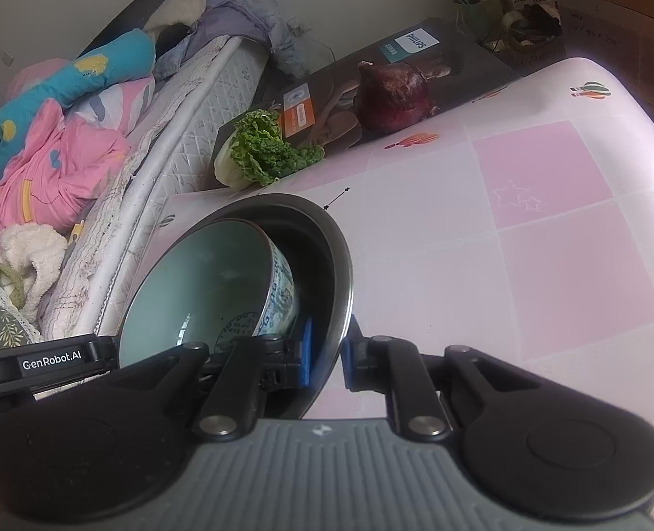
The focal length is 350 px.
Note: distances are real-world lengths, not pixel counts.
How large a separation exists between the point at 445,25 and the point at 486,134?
1.393 ft

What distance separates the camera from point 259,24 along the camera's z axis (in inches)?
43.08

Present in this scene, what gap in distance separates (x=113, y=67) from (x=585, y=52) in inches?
50.71

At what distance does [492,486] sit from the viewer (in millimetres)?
41

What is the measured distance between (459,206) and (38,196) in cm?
78.3

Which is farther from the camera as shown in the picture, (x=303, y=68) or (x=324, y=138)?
(x=303, y=68)

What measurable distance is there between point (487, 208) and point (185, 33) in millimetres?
1446

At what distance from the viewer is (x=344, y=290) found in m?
0.136

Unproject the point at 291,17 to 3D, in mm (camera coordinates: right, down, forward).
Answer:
(-160, -1125, 1326)

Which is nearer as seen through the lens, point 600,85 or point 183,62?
point 600,85

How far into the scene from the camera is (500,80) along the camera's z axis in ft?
1.274

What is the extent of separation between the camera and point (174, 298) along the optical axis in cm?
20.0

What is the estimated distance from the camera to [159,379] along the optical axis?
75 mm

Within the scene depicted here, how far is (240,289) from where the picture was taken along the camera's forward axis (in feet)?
0.637

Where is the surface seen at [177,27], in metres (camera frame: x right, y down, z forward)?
(-0.631, -0.985, 1.144)

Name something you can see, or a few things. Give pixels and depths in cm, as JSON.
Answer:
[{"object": "ceramic bowl", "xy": [203, 281], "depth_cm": 20.0}, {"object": "metal bowl", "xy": [341, 262], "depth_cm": 14.3}]

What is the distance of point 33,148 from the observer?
1.889 feet

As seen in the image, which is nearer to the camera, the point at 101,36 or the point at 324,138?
the point at 324,138
